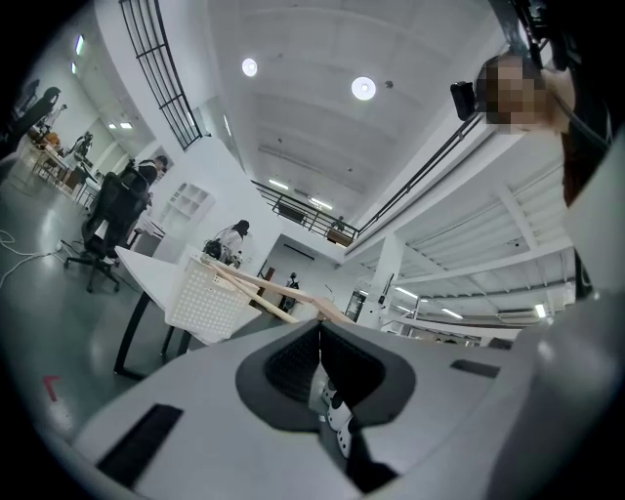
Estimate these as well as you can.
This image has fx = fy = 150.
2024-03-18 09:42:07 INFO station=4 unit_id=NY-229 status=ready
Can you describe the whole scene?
This is a wide, fisheye view of a bright indoor workspace with white walls, a high ceiling and an upper level with railings. A white table holds a basket, with a black office chair to the left and several people around the room. Dark gripper parts fill the bottom of the view, and a person with a blurred face is at the upper right.
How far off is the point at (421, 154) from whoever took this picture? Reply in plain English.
Somewhere near 2.74 m.
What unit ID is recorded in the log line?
NY-229
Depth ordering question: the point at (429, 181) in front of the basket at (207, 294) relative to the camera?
No
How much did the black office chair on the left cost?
Can't tell from the photo.
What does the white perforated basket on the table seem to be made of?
It seems to be made of plastic.
